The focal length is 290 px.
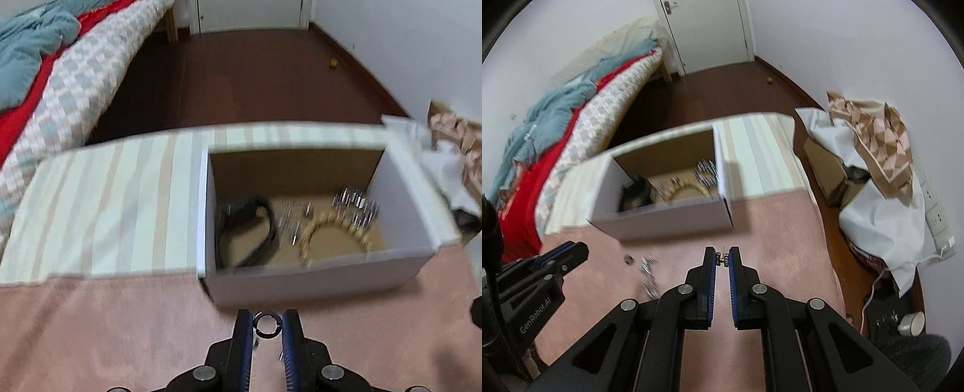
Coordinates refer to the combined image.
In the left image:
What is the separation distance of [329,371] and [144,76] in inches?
68.48

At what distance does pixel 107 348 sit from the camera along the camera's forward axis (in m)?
0.20

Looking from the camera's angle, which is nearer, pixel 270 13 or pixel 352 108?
pixel 352 108

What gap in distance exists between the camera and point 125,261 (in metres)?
0.26

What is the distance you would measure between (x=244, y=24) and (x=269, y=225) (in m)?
2.24

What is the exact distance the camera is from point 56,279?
0.806 ft

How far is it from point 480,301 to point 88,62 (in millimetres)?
813

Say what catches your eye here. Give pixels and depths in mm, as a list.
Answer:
- open box (310, 279): 195 mm
- pink cloth (101, 347): 206 mm

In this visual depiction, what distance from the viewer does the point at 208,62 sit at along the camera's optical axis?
1.59 metres

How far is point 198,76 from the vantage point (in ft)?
4.79

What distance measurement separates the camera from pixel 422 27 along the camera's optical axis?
32.95 inches

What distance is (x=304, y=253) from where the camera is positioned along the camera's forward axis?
25.6 centimetres

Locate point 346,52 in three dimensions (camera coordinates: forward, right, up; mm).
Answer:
(1566, 630, 943)

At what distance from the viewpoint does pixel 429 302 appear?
0.22 metres

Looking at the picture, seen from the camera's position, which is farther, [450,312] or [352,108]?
[352,108]

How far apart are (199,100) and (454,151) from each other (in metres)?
1.07

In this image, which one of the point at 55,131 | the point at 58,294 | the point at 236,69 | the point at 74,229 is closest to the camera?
the point at 58,294

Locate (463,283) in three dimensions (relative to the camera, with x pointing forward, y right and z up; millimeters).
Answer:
(226, 238, -84)
